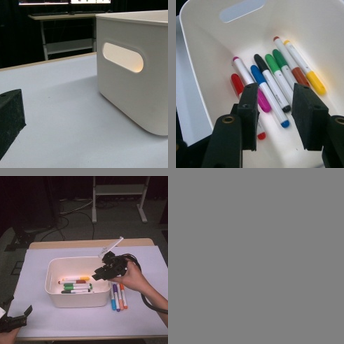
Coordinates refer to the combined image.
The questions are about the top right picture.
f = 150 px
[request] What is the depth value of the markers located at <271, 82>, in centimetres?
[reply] 28.0cm
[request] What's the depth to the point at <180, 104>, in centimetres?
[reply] 31.0cm
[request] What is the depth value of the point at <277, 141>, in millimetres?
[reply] 253mm
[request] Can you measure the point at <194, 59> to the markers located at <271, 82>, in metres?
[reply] 0.145m
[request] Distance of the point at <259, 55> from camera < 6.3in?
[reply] no
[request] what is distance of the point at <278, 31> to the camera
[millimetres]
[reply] 319mm
